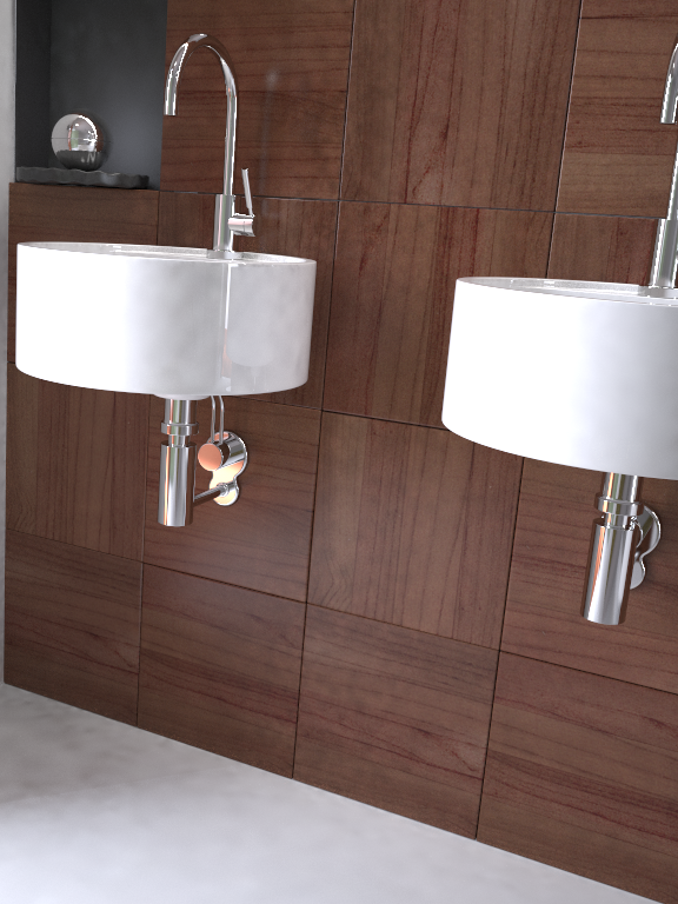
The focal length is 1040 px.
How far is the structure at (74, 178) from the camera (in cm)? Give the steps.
Endpoints: (15, 173), (149, 181)
Actual size ≈ 22.6 cm
Apparent size = √((149 - 15)² + (181 - 173)²) = 134 px
Distance = focal length · actual size / apparent size = 1040 · 22.6 / 134 = 175.4 cm
